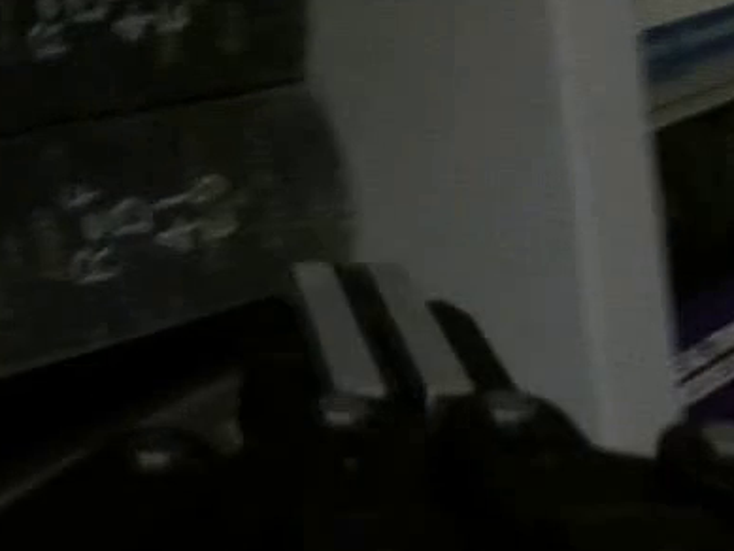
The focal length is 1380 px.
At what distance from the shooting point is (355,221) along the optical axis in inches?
13.67

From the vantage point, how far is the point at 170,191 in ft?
1.036

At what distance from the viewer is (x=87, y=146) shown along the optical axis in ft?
0.990

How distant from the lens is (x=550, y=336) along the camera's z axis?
0.295 m

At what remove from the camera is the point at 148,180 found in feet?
1.024

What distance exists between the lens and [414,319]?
15.5cm

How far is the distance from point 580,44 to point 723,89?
0.310 m

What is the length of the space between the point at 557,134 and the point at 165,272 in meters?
0.091

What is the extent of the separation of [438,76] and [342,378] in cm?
17.9

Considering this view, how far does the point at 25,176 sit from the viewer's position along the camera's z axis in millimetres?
290

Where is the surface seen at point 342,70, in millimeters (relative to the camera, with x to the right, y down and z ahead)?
(-6, -50, 340)

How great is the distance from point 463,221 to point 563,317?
0.034 m

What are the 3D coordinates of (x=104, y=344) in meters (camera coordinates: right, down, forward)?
(-0.058, 0.015, 0.298)

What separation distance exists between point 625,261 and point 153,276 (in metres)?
0.101

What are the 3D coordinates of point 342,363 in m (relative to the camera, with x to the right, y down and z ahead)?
(-0.003, 0.009, 0.144)

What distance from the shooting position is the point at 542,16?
11.06 inches

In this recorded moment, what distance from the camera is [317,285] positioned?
16.3 centimetres
